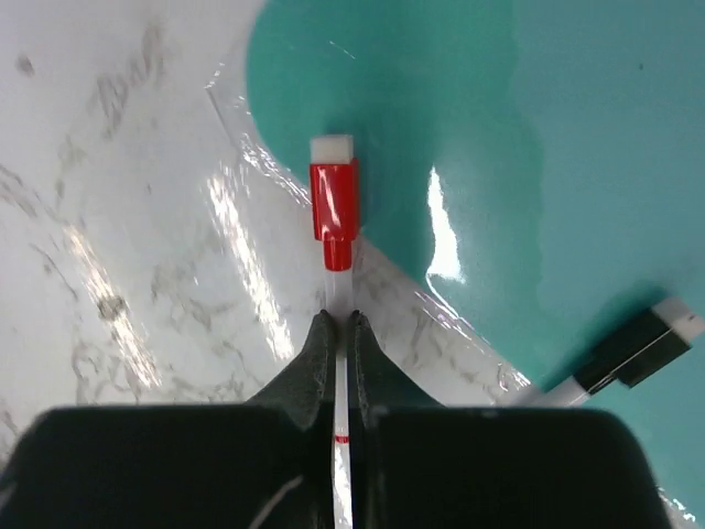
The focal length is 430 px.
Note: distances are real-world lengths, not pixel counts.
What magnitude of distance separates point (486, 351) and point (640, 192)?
0.232 ft

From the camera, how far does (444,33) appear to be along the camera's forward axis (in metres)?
0.121

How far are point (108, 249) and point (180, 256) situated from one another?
0.085 feet

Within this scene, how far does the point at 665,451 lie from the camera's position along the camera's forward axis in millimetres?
164

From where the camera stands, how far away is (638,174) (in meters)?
0.130

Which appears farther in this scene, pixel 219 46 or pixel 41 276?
pixel 41 276

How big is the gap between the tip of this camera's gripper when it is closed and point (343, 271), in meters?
0.022

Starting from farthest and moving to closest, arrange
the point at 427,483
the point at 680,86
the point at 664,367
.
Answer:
the point at 664,367 → the point at 680,86 → the point at 427,483

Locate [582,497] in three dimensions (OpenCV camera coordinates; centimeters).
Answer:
(1.6, 1.6, 3.0)

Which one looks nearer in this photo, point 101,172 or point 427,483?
point 427,483

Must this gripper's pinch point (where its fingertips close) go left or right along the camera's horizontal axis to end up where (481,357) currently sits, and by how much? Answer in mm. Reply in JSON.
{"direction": "right", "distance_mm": 49}

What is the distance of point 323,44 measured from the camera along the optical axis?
124 mm

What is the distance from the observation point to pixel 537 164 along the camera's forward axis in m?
0.131

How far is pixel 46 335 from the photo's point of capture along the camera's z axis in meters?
0.163

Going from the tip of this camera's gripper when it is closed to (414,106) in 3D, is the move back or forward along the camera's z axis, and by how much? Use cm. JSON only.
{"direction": "back", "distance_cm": 2.1}

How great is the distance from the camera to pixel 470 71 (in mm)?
124

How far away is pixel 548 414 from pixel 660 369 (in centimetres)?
15.2

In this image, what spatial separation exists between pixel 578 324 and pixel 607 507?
0.438 ft

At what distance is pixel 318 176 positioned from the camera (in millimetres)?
123

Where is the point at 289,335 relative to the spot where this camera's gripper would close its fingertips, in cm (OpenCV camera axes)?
(-2.0, 0.5, 0.8)

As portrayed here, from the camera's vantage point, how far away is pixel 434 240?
0.142 meters

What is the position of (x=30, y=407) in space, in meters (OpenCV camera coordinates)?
(-0.131, 0.058, 0.175)

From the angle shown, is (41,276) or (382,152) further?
(41,276)

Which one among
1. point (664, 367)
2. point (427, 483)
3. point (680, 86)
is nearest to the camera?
point (427, 483)

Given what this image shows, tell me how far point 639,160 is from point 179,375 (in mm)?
175

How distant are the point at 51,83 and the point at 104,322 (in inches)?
3.25

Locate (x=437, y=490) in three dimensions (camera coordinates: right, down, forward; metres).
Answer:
(0.006, 0.016, 0.030)
